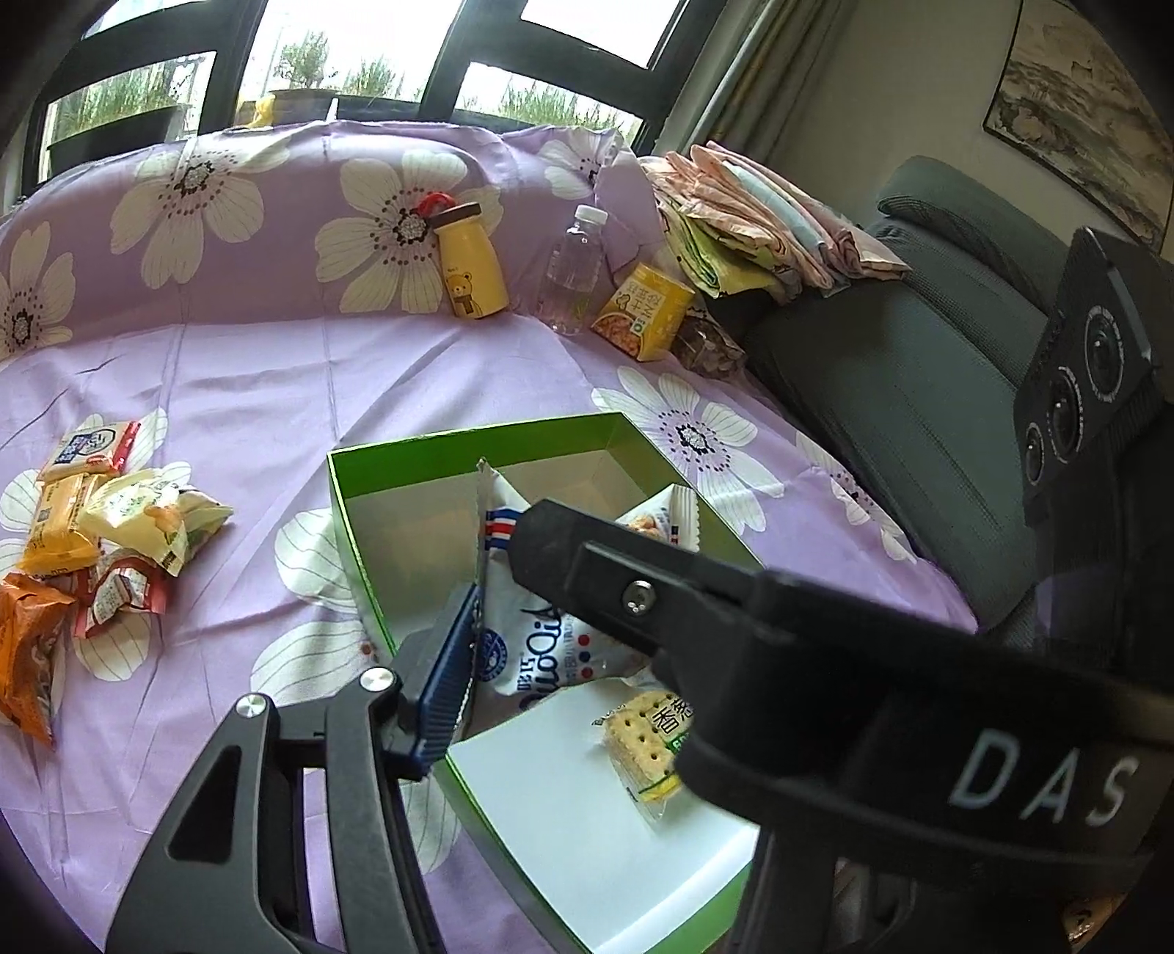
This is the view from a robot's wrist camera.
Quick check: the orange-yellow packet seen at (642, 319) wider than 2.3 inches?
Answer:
Yes
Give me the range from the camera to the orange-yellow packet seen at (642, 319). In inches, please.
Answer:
Roughly 21.4 inches
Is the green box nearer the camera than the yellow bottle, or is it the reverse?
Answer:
The green box
